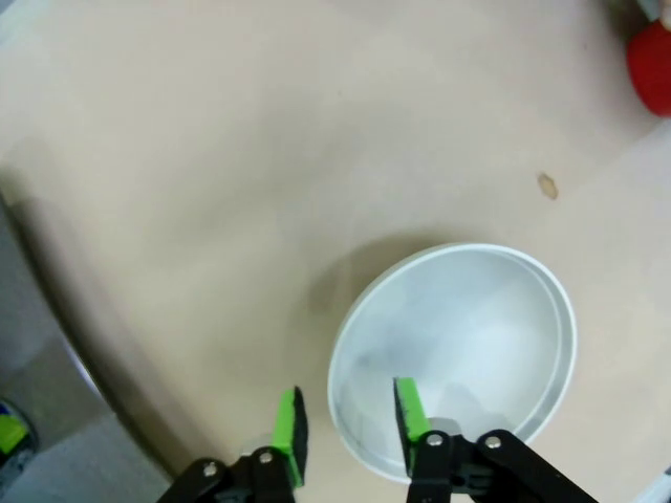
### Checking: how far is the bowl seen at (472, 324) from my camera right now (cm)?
About 16.2cm

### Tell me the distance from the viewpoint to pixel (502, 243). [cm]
About 20.1cm

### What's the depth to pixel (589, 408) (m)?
About 0.248m

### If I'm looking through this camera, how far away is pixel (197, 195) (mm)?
About 165mm

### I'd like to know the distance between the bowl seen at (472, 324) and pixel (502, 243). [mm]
About 65mm

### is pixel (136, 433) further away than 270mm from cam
No

